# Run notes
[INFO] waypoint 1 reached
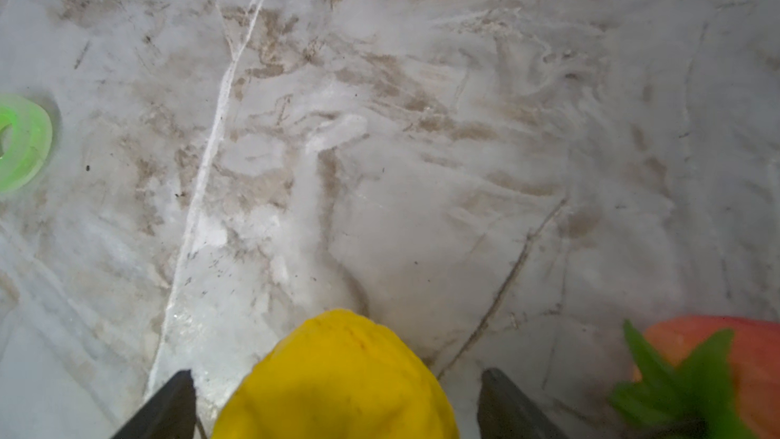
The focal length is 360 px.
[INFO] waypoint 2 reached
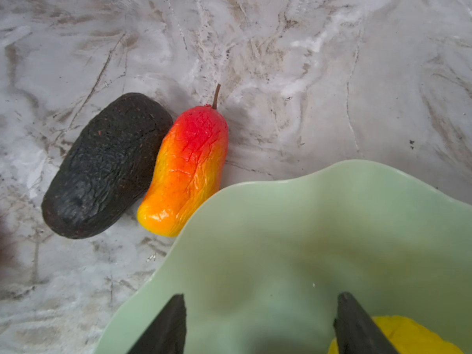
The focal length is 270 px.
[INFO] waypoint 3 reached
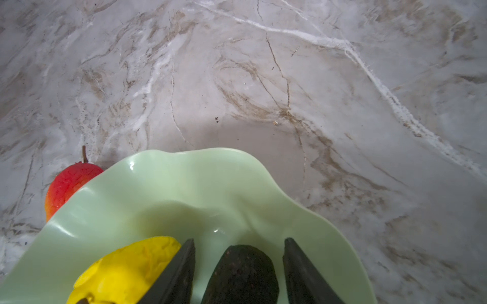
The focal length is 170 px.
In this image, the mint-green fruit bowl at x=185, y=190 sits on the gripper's left.
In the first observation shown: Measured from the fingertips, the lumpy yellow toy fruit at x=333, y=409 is 0.9 centimeters away.
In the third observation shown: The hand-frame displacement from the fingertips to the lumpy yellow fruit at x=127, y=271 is 6.4 centimeters to the left, 1.5 centimeters down and 0.3 centimeters back.
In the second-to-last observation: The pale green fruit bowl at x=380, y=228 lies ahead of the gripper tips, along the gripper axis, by 4.7 centimeters.
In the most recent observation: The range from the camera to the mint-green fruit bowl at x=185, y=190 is 12.8 centimeters.
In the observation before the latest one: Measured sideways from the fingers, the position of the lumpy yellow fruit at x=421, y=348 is 6.5 centimeters to the right.
